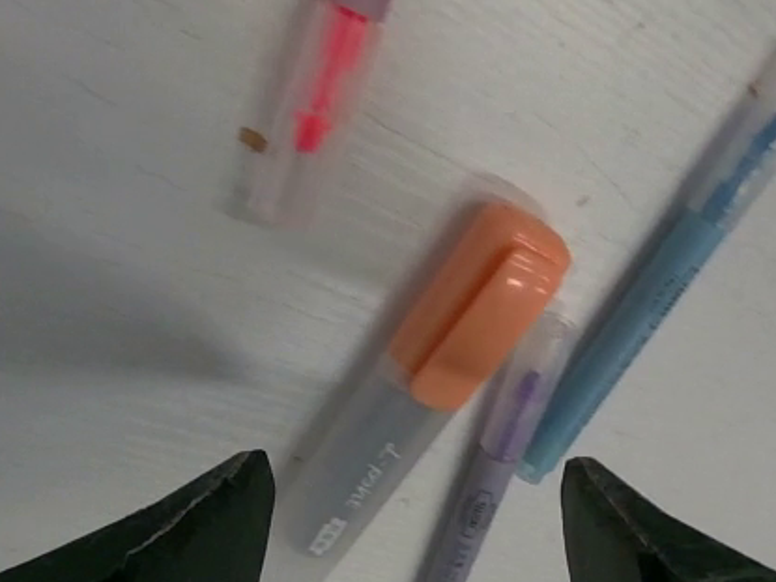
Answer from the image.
Q1. To crop away whatever lies beyond the purple pen at pixel 483,494, on the side opposite the pink pen at pixel 324,83, which edge of the image would you trim, right or left?
A1. right

Q2. Keeping the blue pen at pixel 679,261 visible while masking the purple pen at pixel 483,494, from which side of the image should a card slide in: right or left?
A2. left

Q3. In a mirrored copy of the camera image, which side of the blue pen at pixel 679,261 would the pink pen at pixel 324,83 appear on: right or left?
A3. right

